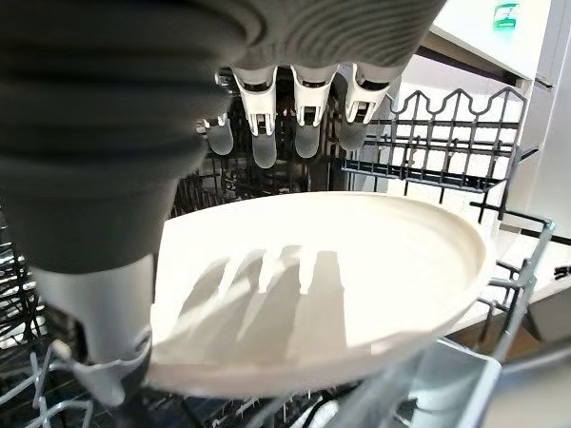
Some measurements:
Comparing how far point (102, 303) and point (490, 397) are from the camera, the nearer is point (102, 303).
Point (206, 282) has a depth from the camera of 17.2 centimetres.
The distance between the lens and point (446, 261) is 15.3 centimetres.
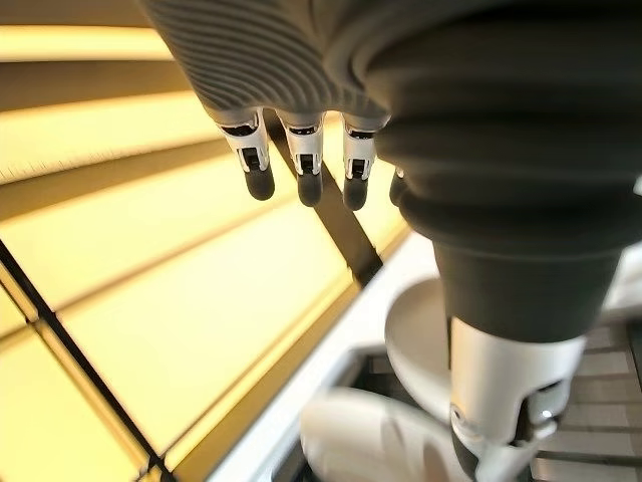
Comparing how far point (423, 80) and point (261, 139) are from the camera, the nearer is point (423, 80).
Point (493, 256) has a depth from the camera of 6.1 centimetres.
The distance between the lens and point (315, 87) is 7.4 centimetres.
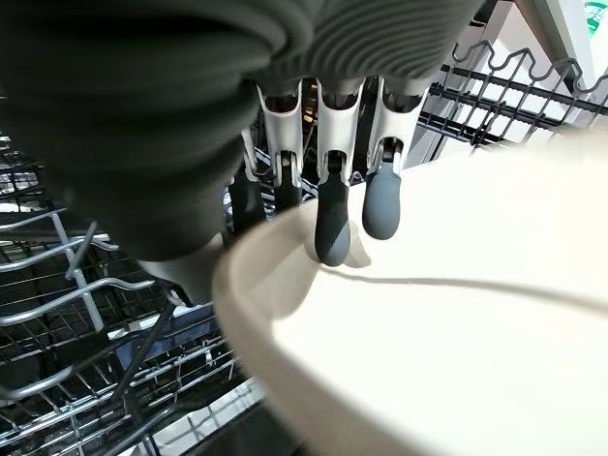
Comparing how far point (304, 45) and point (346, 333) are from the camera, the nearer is point (304, 45).
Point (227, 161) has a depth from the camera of 6.6 centimetres.
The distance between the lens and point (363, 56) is 7.1 centimetres.
